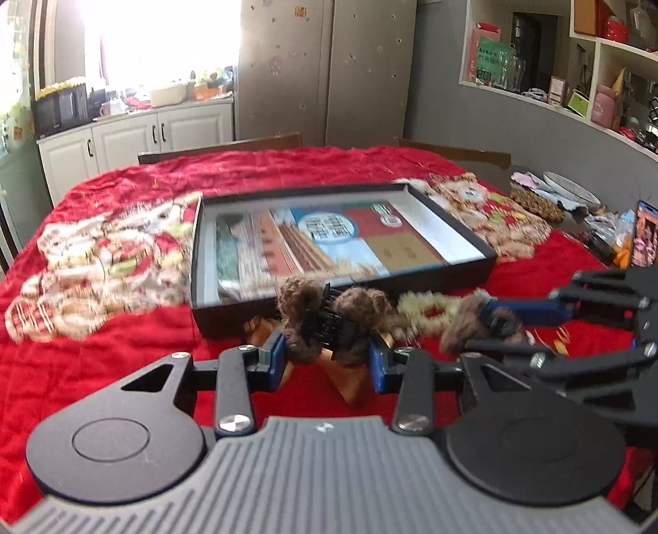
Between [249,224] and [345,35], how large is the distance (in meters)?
1.355

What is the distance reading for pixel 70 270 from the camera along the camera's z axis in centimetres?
29.3

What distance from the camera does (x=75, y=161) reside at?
137.0cm

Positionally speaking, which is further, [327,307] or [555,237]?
[555,237]

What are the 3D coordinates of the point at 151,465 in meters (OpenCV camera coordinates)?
(-0.034, 0.040, 0.043)

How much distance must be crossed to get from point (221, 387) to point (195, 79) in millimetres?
2121

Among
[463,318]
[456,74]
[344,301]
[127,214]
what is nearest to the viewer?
[344,301]

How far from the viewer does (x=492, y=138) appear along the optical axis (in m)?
1.105

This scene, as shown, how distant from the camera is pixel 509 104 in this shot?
0.966 metres

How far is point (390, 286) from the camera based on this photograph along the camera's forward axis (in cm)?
27.5

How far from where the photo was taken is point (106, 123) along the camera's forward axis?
1.336m

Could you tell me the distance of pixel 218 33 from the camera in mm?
1589

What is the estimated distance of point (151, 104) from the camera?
4.837 ft

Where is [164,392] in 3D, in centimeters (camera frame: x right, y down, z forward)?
(-4.4, 3.6, 6.9)

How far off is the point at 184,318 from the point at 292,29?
1432mm

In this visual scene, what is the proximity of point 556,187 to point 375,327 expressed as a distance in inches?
34.02

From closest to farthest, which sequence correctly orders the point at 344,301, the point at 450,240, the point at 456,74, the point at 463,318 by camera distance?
the point at 344,301 → the point at 463,318 → the point at 450,240 → the point at 456,74

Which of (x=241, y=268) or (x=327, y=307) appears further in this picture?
(x=241, y=268)

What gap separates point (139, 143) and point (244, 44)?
883mm

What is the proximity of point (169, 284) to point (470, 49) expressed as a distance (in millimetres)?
1526

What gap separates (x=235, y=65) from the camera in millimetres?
1224

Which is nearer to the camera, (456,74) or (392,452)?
(392,452)

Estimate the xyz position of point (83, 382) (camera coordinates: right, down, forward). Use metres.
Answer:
(-0.209, 0.104, 0.187)
